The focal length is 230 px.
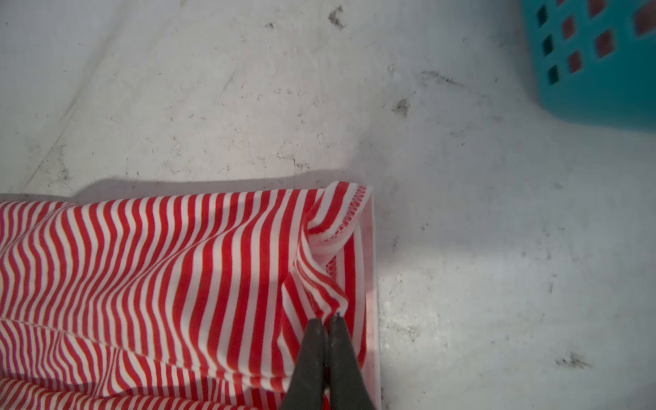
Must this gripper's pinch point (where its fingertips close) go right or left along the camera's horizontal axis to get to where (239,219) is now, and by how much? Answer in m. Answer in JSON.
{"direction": "left", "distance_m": 0.050}

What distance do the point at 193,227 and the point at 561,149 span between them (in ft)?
0.656

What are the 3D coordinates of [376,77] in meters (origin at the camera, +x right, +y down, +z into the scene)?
(0.028, -0.061, 0.121)

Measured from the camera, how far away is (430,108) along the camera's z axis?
118 millimetres

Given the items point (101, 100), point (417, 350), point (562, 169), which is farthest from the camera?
point (101, 100)

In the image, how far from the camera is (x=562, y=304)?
0.114m

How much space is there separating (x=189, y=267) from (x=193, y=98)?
0.317 ft

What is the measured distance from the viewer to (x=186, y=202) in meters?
0.142

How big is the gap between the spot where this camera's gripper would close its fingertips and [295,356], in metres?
0.027

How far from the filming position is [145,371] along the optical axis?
0.524ft

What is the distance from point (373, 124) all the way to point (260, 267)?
0.317ft

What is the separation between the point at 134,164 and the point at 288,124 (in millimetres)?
112

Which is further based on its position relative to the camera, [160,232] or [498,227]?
[160,232]

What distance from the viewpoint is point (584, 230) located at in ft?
0.360

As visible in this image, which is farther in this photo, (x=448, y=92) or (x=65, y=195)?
(x=65, y=195)

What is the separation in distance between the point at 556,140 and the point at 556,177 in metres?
0.016

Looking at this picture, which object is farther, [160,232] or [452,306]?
[160,232]

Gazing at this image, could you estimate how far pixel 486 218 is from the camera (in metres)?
0.117

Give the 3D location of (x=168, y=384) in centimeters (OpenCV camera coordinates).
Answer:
(-10.6, 11.7, 15.7)

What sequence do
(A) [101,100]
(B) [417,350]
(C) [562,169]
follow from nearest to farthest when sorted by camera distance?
(C) [562,169], (B) [417,350], (A) [101,100]

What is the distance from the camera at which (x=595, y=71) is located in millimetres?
73

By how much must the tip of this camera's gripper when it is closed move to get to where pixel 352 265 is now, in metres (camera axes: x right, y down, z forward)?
(0.014, -0.019, 0.025)

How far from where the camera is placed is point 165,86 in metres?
0.146

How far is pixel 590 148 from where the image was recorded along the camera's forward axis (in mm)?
106

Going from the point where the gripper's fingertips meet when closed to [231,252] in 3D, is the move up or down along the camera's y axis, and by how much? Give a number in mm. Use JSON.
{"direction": "up", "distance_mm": 23}

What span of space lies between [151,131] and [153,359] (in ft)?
0.462

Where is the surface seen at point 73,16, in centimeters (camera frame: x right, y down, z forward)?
(-16.8, -11.5, 15.4)
